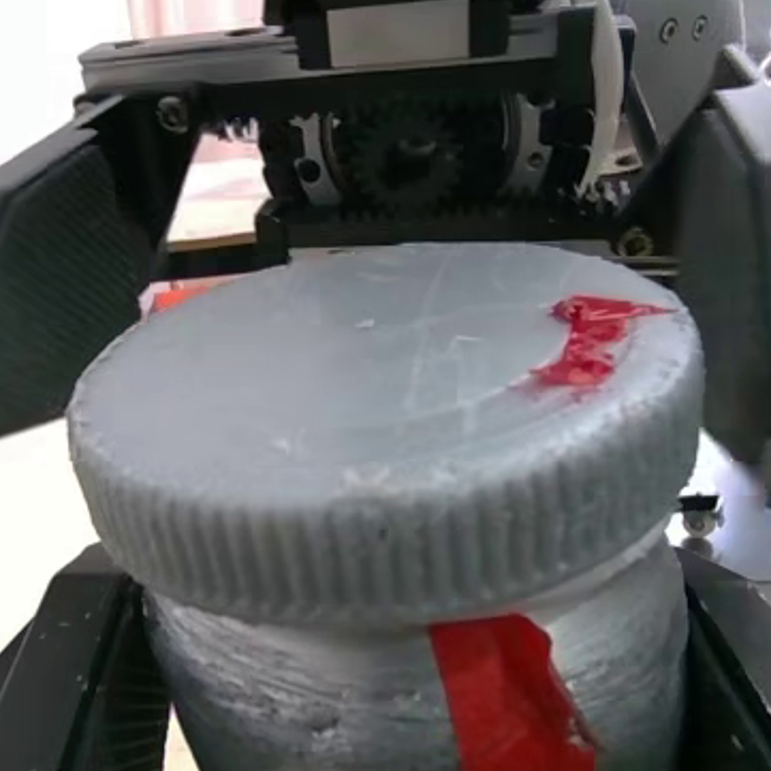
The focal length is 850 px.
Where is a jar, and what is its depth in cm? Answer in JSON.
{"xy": [483, 607], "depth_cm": 5.7}
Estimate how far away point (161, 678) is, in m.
0.082
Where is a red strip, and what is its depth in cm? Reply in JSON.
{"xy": [526, 752], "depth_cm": 6.0}
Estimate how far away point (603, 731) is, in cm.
6.3
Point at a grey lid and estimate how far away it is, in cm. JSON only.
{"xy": [261, 398], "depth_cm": 6.6}
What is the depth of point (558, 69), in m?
0.112
